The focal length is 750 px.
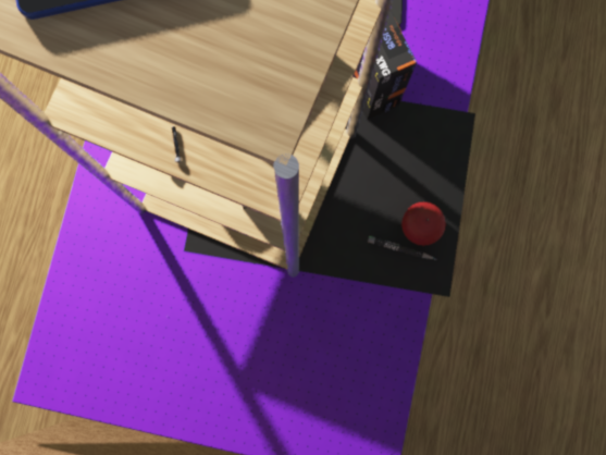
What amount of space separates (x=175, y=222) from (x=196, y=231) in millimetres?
37

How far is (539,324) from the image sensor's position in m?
2.107

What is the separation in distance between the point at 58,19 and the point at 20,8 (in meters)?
0.026

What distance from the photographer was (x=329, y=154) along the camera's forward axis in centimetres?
101.4

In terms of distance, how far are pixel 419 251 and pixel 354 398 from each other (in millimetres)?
263

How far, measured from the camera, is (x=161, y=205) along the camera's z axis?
1250 millimetres

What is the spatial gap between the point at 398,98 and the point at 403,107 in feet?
0.164

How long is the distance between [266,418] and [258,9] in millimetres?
827

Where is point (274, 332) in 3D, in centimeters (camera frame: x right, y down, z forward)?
(-4.7, 17.2, 123.3)

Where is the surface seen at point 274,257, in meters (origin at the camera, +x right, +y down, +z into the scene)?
(-0.047, 0.049, 1.238)

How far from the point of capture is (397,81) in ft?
3.747

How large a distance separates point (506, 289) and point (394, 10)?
1.069 metres

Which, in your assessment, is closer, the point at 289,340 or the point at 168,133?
the point at 168,133

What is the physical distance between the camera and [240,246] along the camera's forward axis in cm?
124.0

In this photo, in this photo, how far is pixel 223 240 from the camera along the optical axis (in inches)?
48.89

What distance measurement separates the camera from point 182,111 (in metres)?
0.514

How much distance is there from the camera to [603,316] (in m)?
2.112

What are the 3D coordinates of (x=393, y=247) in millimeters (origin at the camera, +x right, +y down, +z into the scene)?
(150, 33, 1245)

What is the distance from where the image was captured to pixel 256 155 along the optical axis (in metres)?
0.514
